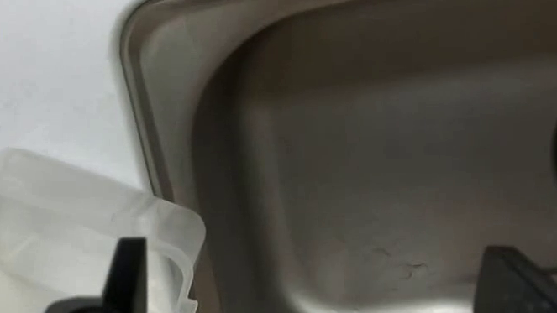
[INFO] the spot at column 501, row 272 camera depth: 0.155 metres
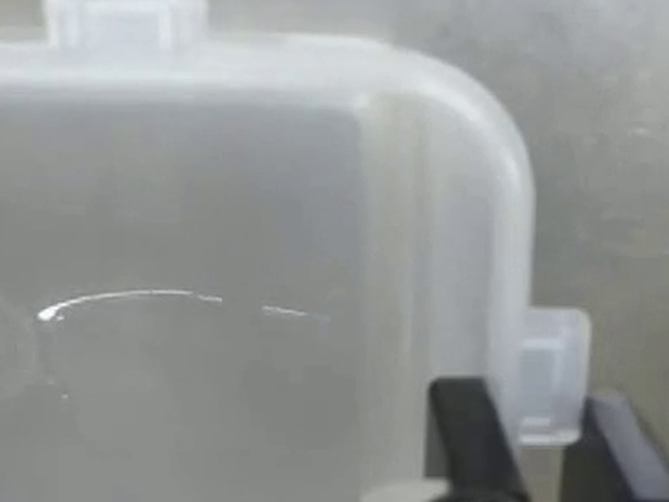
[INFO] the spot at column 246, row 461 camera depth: 0.251 metres
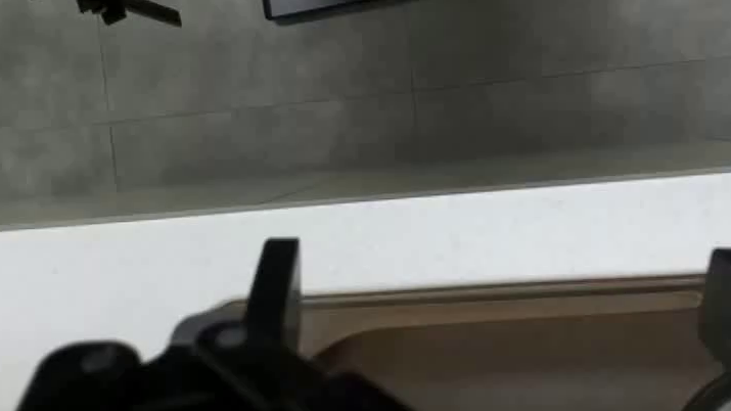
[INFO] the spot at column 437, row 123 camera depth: 1.345 metres
